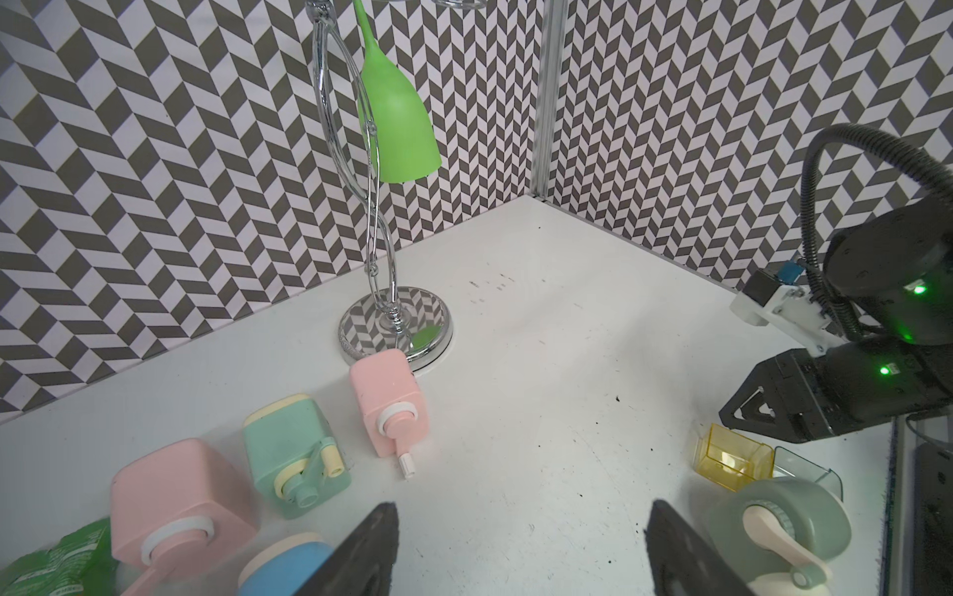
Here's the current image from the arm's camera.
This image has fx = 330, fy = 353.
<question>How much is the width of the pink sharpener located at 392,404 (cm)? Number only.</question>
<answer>5.5</answer>
